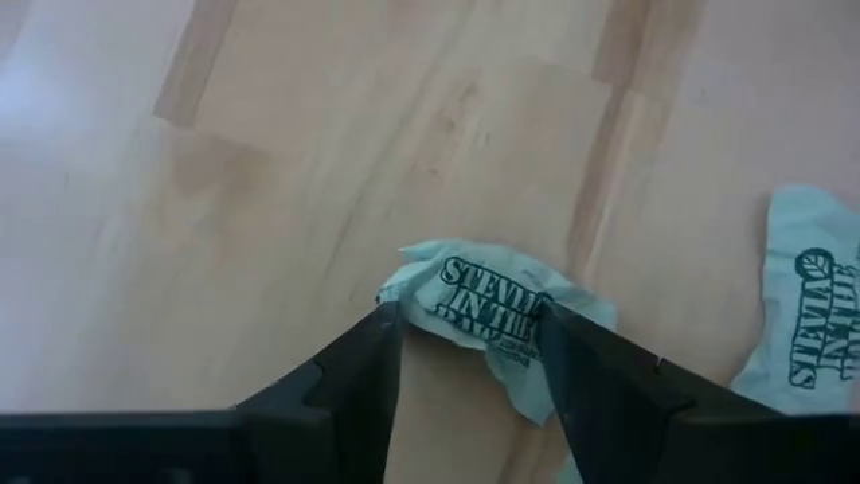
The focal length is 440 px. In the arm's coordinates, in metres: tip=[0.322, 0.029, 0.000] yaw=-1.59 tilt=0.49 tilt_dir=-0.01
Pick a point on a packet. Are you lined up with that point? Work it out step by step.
Packet: pixel (491, 303)
Where the gripper would land: (473, 323)
Offset right in the image ≈ 0.003 m
Offset up in the image ≈ 0.005 m
Image right, in the arm's axes = (cos(yaw), sin(yaw)) = (cos(-1.59), sin(-1.59)) = (-0.019, -1.000)
Image up, in the arm's axes = (-sin(yaw), cos(yaw)) = (1.000, -0.019)
Move = offset right × image right + offset up × image up = 0.003 × (-0.019, -1.000) + 0.005 × (1.000, -0.019) = (0.005, -0.003) m
Goal = tip + move = (0.322, 0.029) + (0.005, -0.003) = (0.327, 0.026) m
Distance to move = √(0.005² + (-0.003)²) = 0.006 m
Lined up (within 0.02 m)? 0.006 < 0.02, so yes
